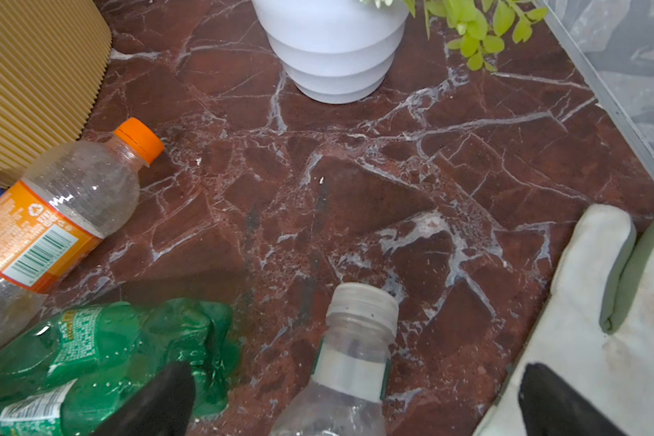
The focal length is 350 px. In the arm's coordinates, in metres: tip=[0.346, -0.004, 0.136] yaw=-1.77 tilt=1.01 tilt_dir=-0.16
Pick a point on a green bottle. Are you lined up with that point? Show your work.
Green bottle: at (45, 388)
Spot straight below the gripper: (356, 390)
Error right in the picture ~ -0.162 m
Error up in the picture ~ 0.002 m
Picture right, in the arm's axes = (cos(yaw), sin(yaw)) = (cos(-1.77), sin(-1.77)) = (-0.198, -0.980)
Picture up, in the arm's axes = (-sin(yaw), cos(yaw)) = (0.980, -0.198)
Move = error right * picture right + error up * picture up = -0.162 * (-0.198, -0.980) + 0.002 * (0.980, -0.198) = (0.034, 0.158) m
Target = tip + move = (0.346, -0.004) + (0.034, 0.158) = (0.380, 0.154) m
Distance to move = sqrt(0.034**2 + 0.158**2) = 0.162 m
Lined up (within 0.02 m)? 0.162 >= 0.02, so no
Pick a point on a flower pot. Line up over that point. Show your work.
Flower pot: at (335, 38)
Spot straight below the gripper: (356, 390)
Error right in the picture ~ -0.011 m
Error up in the picture ~ 0.185 m
Picture right, in the arm's axes = (cos(yaw), sin(yaw)) = (cos(-1.77), sin(-1.77)) = (-0.198, -0.980)
Picture up, in the arm's axes = (-sin(yaw), cos(yaw)) = (0.980, -0.198)
Move = error right * picture right + error up * picture up = -0.011 * (-0.198, -0.980) + 0.185 * (0.980, -0.198) = (0.183, -0.026) m
Target = tip + move = (0.346, -0.004) + (0.183, -0.026) = (0.529, -0.030) m
Distance to move = sqrt(0.183**2 + (-0.026)**2) = 0.185 m
Lined up before the move (within 0.02 m)? 0.185 >= 0.02, so no
